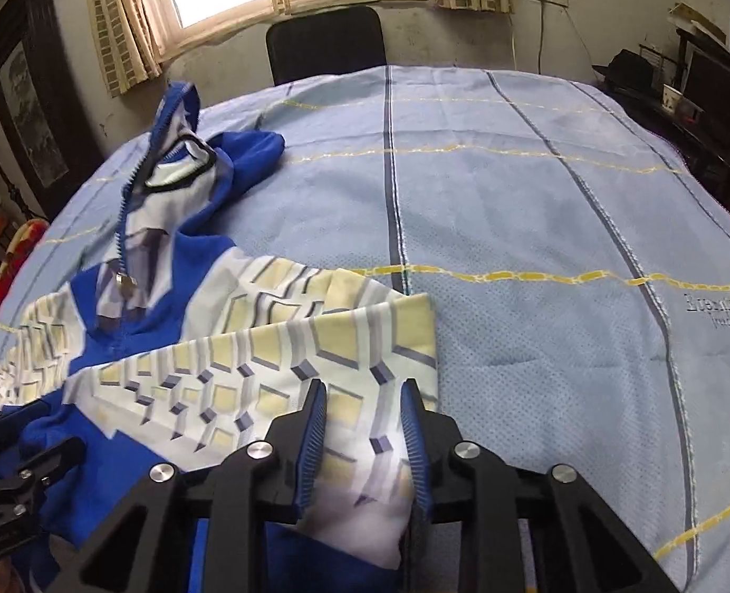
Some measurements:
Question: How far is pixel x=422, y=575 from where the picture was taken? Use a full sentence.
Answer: The camera sees pixel x=422, y=575 at a depth of 3.4 in.

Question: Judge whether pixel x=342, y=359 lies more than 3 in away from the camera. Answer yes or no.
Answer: Yes.

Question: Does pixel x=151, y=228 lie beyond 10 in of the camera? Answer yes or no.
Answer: No.

